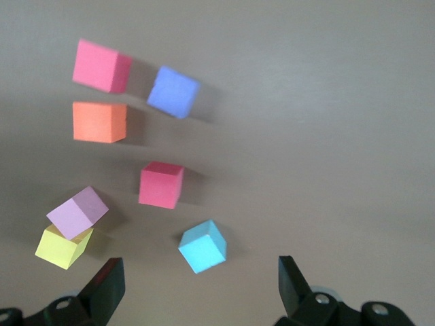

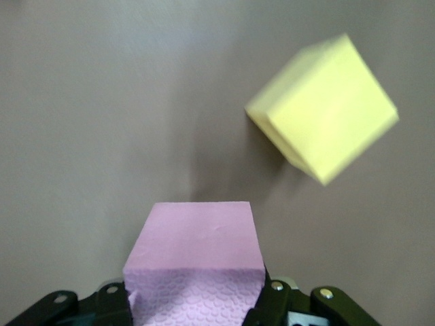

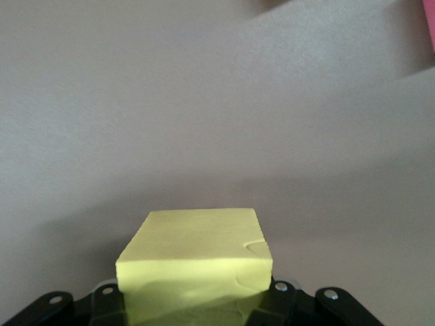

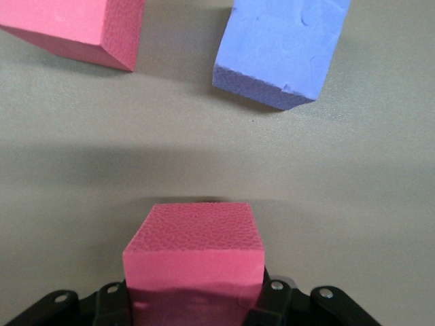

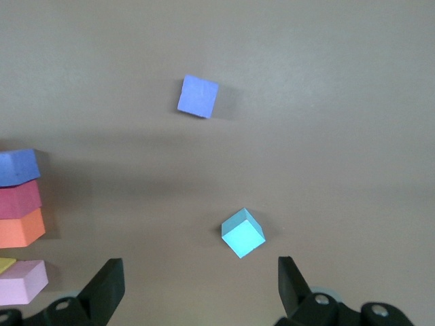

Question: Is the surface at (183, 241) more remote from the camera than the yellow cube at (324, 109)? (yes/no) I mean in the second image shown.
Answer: No.

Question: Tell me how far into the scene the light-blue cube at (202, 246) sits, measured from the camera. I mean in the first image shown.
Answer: Roughly 45.4 cm.

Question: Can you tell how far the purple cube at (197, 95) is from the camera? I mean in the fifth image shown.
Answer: 44.1 cm from the camera.

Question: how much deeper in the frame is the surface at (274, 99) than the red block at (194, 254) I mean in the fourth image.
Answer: About 6.5 cm.

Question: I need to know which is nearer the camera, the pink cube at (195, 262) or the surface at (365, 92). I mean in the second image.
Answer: The pink cube at (195, 262) is closest.

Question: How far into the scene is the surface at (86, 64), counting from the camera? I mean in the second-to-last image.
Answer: Estimated at 18.8 cm.

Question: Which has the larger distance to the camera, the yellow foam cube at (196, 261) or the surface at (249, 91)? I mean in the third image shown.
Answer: My answer is the surface at (249, 91).

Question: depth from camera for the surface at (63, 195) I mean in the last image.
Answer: That's 54.3 cm.

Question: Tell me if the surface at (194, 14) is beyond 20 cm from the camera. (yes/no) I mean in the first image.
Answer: Yes.

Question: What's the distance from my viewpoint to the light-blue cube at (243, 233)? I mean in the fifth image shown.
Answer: Close to 50.0 cm.

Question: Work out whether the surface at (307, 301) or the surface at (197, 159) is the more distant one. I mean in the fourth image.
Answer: Probably the surface at (197, 159).

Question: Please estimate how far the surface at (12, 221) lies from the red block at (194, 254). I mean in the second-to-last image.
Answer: 17.6 cm

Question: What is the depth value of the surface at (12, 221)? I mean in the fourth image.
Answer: The camera is 19.9 cm from the surface at (12, 221).

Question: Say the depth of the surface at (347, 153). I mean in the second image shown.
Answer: About 16.3 cm.

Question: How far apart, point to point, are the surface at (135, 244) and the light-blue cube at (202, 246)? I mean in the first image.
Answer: Best guess: 15.7 cm.

